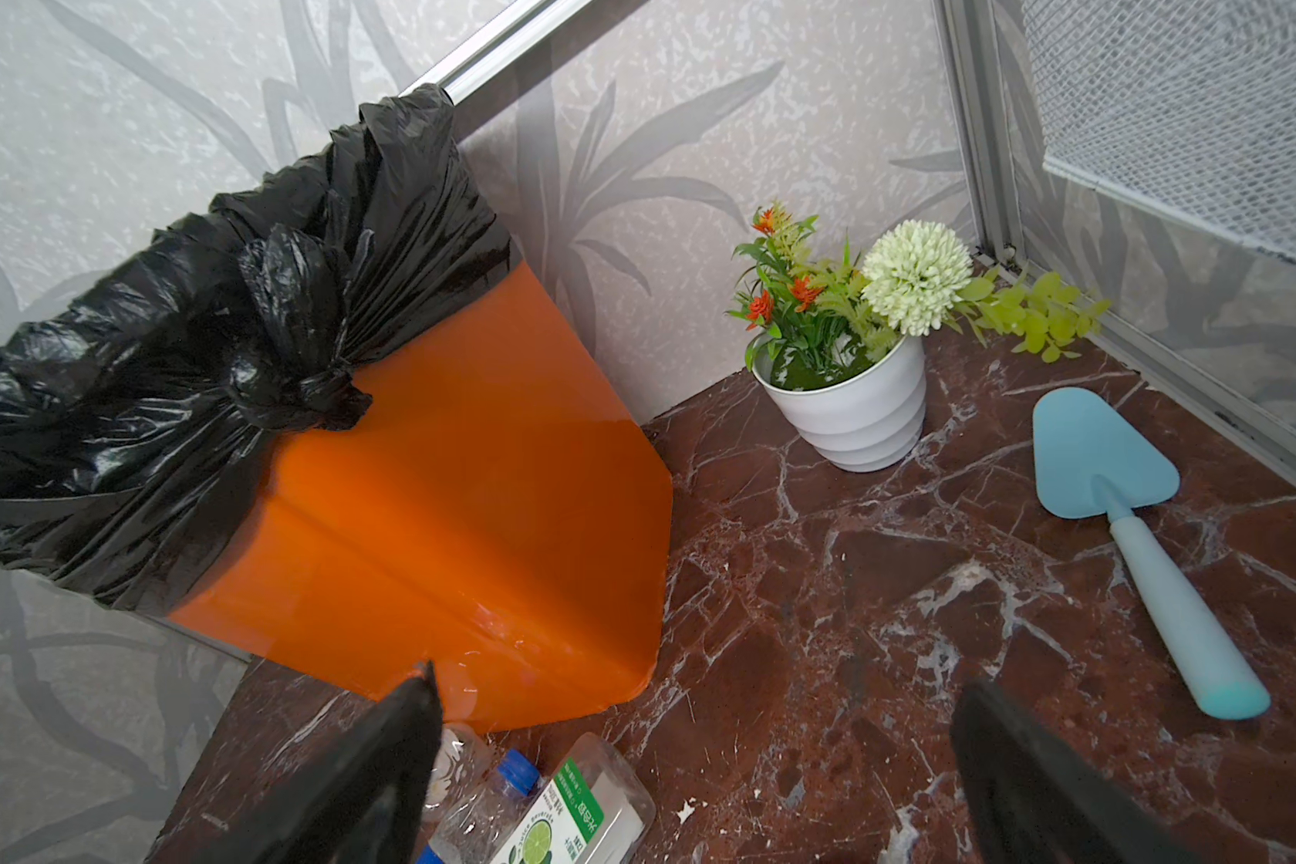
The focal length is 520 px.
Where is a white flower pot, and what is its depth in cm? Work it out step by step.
Pixel: (859, 418)
Endpoints: (786, 416), (925, 399)
Apparent span = sqrt((925 - 786)^2 + (416 - 399)^2) = 140 px
True span ≈ 10.6 cm
Depth = focal length * true span / apparent span = 520 * 10.6 / 140 = 39.4 cm
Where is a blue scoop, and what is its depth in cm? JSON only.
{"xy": [1101, 470], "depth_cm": 34.3}
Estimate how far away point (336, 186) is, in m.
0.244
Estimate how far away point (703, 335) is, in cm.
62.7
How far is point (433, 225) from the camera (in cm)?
31.3
